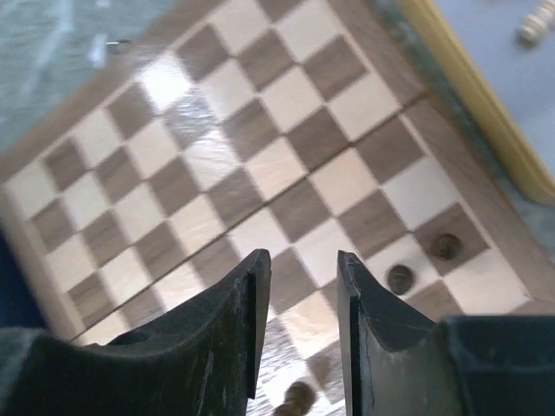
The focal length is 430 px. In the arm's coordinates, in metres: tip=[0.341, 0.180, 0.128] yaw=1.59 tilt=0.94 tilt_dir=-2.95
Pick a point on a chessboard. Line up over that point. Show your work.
Chessboard: pixel (252, 135)
Going straight down, the gripper lands at: (349, 248)
Gap right in the picture ≈ -0.059 m
Gap up in the picture ≈ 0.067 m
Picture right, in the arm's axes = (cos(yaw), sin(yaw)) = (cos(1.59), sin(1.59)) = (-0.019, 1.000)
Picture up, in the arm's axes = (-sin(yaw), cos(yaw)) = (-1.000, -0.019)
Move = gap right × picture right + gap up × picture up = -0.059 × (-0.019, 1.000) + 0.067 × (-1.000, -0.019) = (-0.066, -0.060) m
Goal = tip + move = (0.341, 0.180) + (-0.066, -0.060) = (0.275, 0.120) m
Length of the move = √((-0.066)² + (-0.060)²) = 0.089 m
Lined up before moving (within 0.02 m)? 0.089 ≥ 0.02, so no
